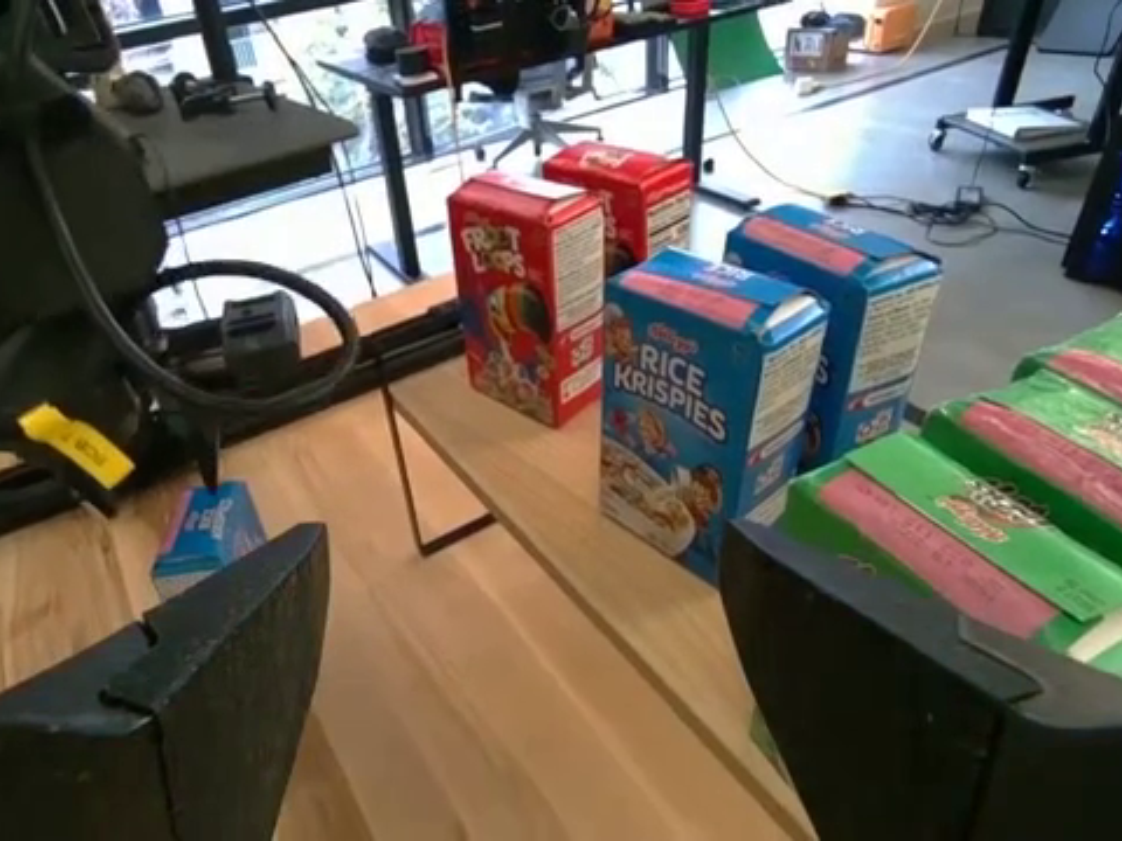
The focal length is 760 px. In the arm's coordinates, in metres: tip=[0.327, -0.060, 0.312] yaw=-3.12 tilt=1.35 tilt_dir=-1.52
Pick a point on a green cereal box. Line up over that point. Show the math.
Green cereal box: at (1036, 433)
Where the gripper would land: below the picture
Offset right in the picture ≈ 0.131 m
Offset up in the picture ≈ 0.080 m
Picture right, in the arm's axes = (cos(yaw), sin(yaw)) = (cos(-3.12), sin(-3.12)) = (-1.000, -0.022)
Picture up, in the arm's axes = (-sin(yaw), cos(yaw)) = (0.022, -1.000)
Move = offset right · picture right + offset up · picture up = 0.131 · (-1.000, -0.022) + 0.080 · (0.022, -1.000) = (-0.129, -0.083) m
Target = tip + move = (0.327, -0.060) + (-0.129, -0.083) = (0.198, -0.143) m
Distance to move = √((-0.129)² + (-0.083)²) = 0.153 m
Lined up before moving (within 0.02 m)? 0.153 ≥ 0.02, so no
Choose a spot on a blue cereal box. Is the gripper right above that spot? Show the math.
Blue cereal box: at (714, 325)
Where the gripper would land: below the picture
Offset right in the picture ≈ 0.069 m
Offset up in the picture ≈ 0.159 m
Picture right, in the arm's axes = (cos(yaw), sin(yaw)) = (cos(-3.12), sin(-3.12)) = (-1.000, -0.022)
Picture up, in the arm's axes = (-sin(yaw), cos(yaw)) = (0.022, -1.000)
Move = offset right · picture right + offset up · picture up = 0.069 · (-1.000, -0.022) + 0.159 · (0.022, -1.000) = (-0.066, -0.161) m
Target = tip + move = (0.327, -0.060) + (-0.066, -0.161) = (0.261, -0.221) m
Distance to move = √((-0.066)² + (-0.161)²) = 0.174 m
Lined up (within 0.02 m)? 0.174 ≥ 0.02, so no
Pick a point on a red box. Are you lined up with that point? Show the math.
Red box: at (527, 220)
Where the gripper would land: below the picture
Offset right in the picture ≈ 0.013 m
Offset up in the picture ≈ 0.277 m
Picture right, in the arm's axes = (cos(yaw), sin(yaw)) = (cos(-3.12), sin(-3.12)) = (-1.000, -0.022)
Picture up, in the arm's axes = (-sin(yaw), cos(yaw)) = (0.022, -1.000)
Move = offset right · picture right + offset up · picture up = 0.013 · (-1.000, -0.022) + 0.277 · (0.022, -1.000) = (-0.007, -0.277) m
Target = tip + move = (0.327, -0.060) + (-0.007, -0.277) = (0.320, -0.337) m
Distance to move = √((-0.007)² + (-0.277)²) = 0.277 m
Lined up (within 0.02 m)? 0.277 ≥ 0.02, so no
